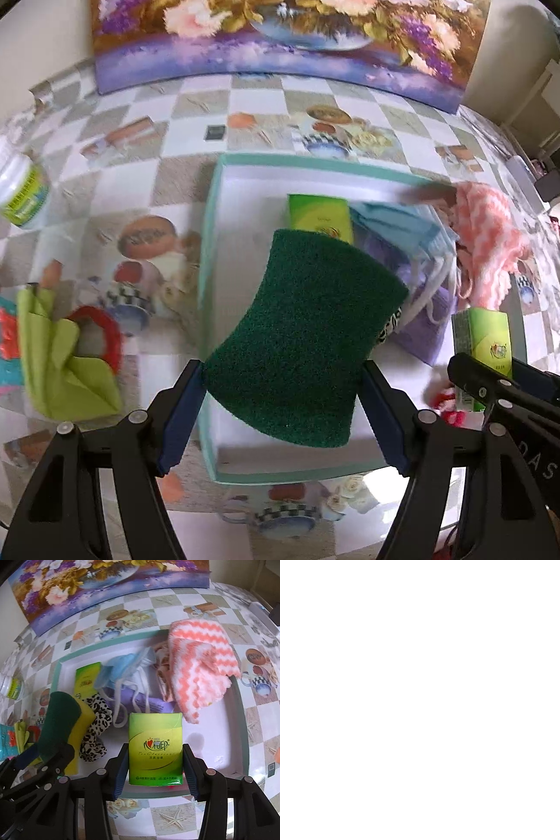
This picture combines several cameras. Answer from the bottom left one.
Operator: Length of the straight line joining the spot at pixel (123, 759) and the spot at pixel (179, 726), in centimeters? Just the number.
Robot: 5.3
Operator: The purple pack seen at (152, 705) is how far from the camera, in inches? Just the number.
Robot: 6.6
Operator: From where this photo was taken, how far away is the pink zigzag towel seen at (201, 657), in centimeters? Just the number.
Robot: 10.9
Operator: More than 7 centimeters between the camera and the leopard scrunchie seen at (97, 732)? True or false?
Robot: true
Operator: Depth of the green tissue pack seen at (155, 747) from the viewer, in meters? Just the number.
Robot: 0.101
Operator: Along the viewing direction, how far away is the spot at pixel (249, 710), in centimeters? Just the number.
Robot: 15.5
